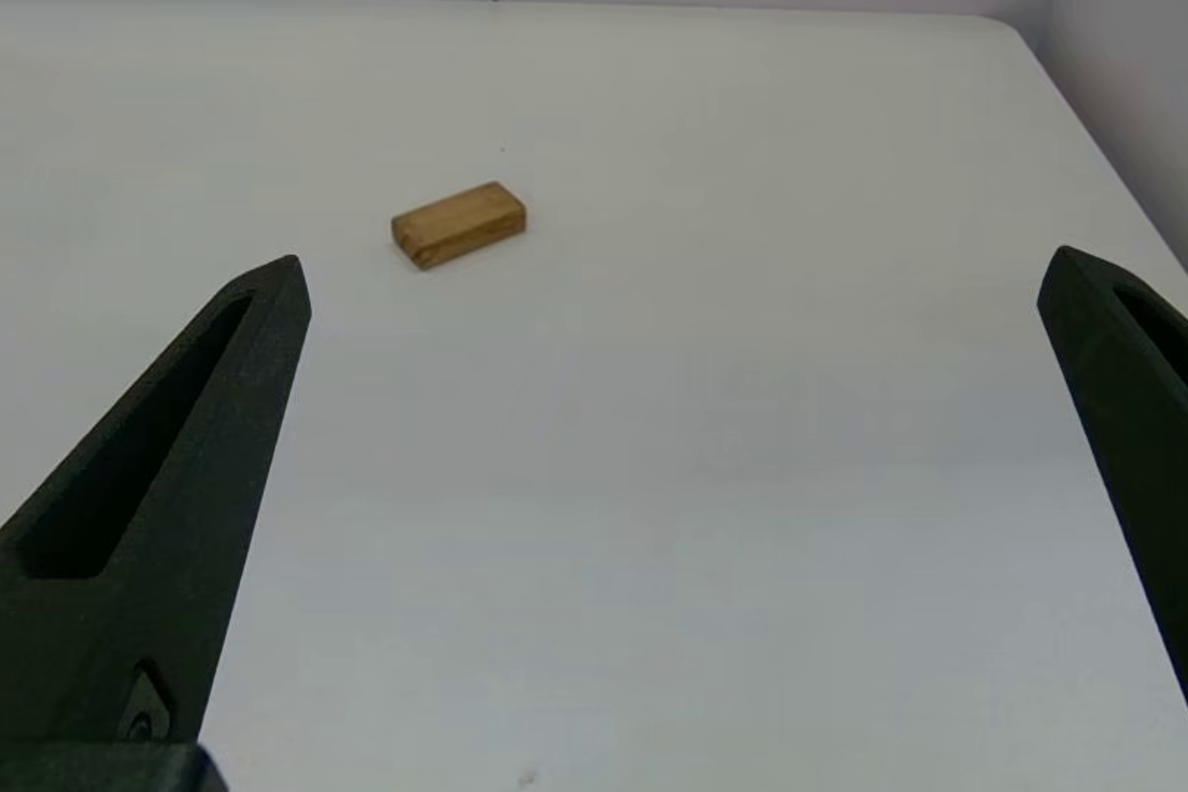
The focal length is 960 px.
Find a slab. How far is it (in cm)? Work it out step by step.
Position in the image: (458, 224)
Edge pixels: (399, 247), (521, 202)
Apparent size = √((521 - 399)² + (247 - 202)²) = 130 px
True size ≈ 6.9 cm
Distance from the camera = focal length × true size / apparent size = 960 × 6.9 / 130 = 51.0 cm
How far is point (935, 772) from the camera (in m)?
0.308
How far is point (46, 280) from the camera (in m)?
0.482
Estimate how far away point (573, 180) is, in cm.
54.5
